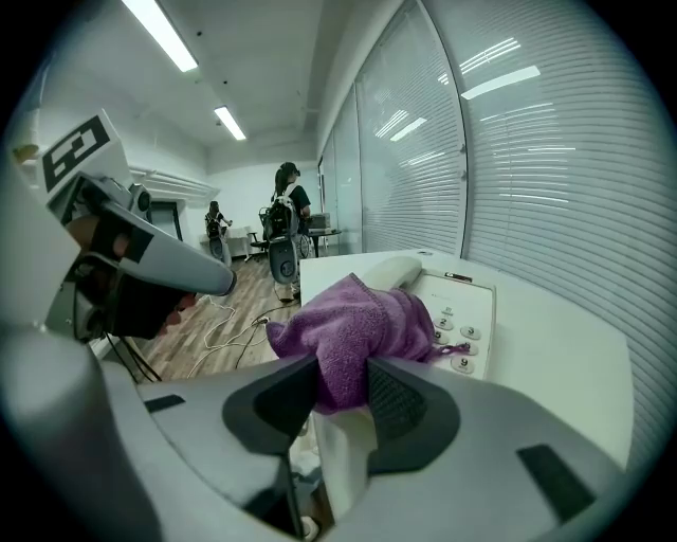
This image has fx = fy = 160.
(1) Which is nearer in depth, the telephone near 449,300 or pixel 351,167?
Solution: telephone near 449,300
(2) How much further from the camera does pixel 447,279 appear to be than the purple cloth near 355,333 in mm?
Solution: 100
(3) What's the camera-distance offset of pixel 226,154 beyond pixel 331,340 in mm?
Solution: 2989
